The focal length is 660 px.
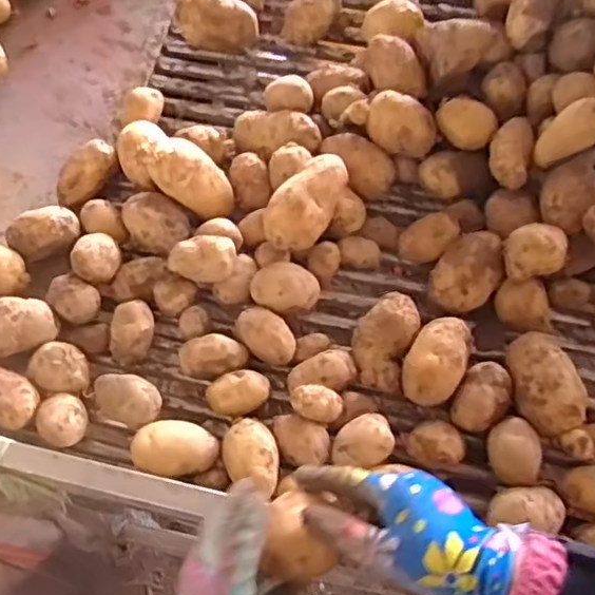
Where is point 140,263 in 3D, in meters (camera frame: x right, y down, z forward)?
(-0.179, -0.038, 0.744)

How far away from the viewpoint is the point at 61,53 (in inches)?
37.14

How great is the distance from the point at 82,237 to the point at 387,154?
0.37 meters

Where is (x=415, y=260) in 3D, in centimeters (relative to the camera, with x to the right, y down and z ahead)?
(13.3, -4.1, 79.0)

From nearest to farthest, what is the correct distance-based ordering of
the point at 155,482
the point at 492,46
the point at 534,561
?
the point at 534,561 → the point at 155,482 → the point at 492,46

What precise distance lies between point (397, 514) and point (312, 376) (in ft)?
0.83

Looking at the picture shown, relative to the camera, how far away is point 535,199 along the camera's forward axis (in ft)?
2.65

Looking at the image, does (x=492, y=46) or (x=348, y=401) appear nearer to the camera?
(x=348, y=401)

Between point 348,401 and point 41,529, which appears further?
point 41,529

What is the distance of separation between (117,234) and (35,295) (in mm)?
118

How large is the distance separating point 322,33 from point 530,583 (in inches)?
30.39

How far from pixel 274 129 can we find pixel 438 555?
550 mm

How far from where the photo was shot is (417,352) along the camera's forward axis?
68.7cm

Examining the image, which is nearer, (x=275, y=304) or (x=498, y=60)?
(x=275, y=304)

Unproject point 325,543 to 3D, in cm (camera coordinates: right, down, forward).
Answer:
(2.0, 17.4, 45.8)

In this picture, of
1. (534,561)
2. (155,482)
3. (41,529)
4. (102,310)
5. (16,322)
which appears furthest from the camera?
(41,529)

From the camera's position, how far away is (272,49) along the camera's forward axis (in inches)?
38.15

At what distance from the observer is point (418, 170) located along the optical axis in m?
0.82

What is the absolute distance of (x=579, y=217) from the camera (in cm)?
75.6

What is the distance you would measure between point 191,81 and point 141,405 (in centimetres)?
48.7

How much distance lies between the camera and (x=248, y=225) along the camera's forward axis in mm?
780

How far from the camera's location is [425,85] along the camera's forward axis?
852 mm

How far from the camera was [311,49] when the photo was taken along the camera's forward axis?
962 mm
